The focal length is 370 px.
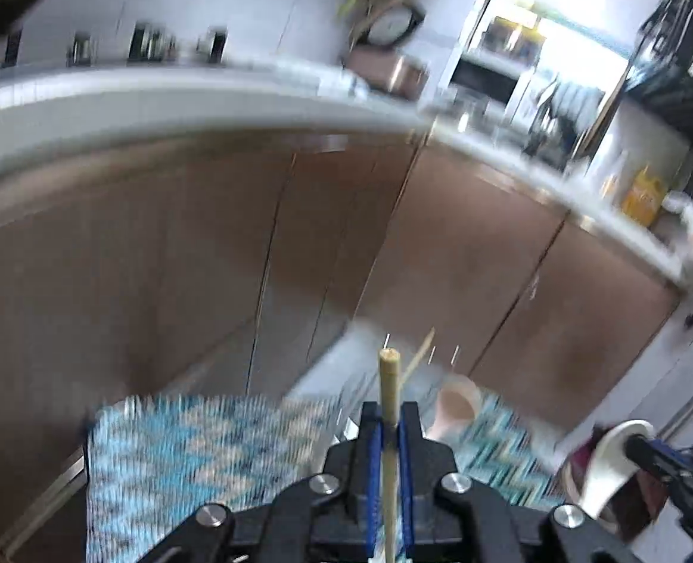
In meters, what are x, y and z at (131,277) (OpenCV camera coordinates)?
(-0.214, -0.009, 0.318)

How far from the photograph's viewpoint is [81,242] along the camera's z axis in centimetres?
24.4

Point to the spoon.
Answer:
[614, 472]

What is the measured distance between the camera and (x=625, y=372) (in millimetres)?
884

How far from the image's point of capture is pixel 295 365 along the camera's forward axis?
95.4 centimetres

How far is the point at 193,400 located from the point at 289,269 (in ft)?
1.02

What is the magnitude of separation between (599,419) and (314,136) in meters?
1.16

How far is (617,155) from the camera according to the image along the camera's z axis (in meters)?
1.11

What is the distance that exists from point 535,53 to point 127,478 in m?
1.73

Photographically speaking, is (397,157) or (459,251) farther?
(459,251)

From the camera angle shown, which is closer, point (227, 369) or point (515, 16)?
point (227, 369)

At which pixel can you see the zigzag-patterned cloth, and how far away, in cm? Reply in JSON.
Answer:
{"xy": [176, 451], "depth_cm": 33.6}

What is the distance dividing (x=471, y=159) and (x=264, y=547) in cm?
100.7

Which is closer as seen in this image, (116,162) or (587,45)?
(116,162)

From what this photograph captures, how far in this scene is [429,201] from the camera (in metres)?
1.02

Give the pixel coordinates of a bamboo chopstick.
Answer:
[388,386]

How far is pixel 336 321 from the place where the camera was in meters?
1.14

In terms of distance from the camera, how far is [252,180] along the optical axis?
1.395 feet

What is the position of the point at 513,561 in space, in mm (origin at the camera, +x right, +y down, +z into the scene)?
(33, 58, 53)

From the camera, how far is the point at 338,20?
3.782 ft
